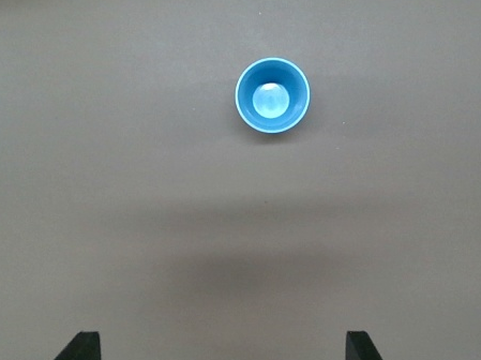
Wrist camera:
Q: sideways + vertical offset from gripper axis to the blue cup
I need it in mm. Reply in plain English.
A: Move 38 mm to the right and 151 mm up.
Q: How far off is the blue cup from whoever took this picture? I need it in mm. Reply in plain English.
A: Its depth is about 534 mm.
